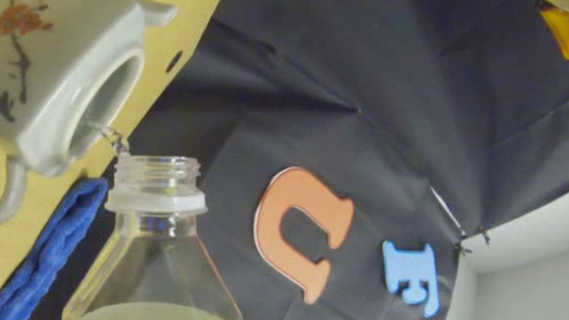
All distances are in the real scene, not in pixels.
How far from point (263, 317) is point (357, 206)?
0.51 metres

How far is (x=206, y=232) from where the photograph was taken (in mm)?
735

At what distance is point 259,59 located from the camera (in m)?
1.05

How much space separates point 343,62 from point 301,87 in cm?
17.0

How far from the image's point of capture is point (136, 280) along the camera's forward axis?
0.297ft

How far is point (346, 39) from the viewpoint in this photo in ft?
3.10

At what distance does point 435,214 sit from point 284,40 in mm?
1000

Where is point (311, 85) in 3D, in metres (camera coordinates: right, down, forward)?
(0.102, -0.272, 1.115)

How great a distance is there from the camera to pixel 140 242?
0.323 ft

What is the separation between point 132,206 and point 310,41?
984mm

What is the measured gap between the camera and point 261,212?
33.35 inches

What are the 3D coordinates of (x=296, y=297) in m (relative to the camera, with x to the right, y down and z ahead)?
(0.049, 0.385, 0.825)

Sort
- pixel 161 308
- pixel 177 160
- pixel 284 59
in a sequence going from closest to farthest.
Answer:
pixel 161 308, pixel 177 160, pixel 284 59

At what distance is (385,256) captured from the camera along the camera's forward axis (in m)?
1.11

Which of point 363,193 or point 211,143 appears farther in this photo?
point 363,193

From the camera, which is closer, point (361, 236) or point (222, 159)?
point (222, 159)

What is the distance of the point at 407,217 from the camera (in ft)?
4.14

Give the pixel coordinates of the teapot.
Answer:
(22, 73)
